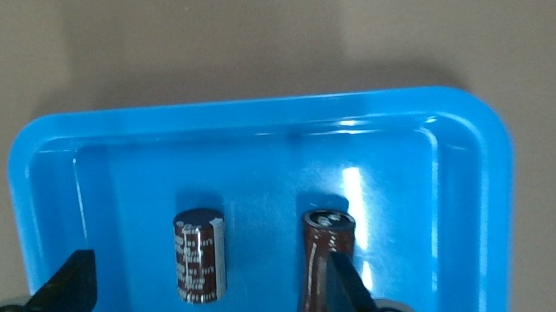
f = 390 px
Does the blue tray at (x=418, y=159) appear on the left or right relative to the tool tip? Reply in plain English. Right, judging by the image.
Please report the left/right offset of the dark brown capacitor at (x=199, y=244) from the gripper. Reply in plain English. Close to 10 mm left.
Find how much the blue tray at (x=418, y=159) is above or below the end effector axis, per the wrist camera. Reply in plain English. A correction of 39 mm up.
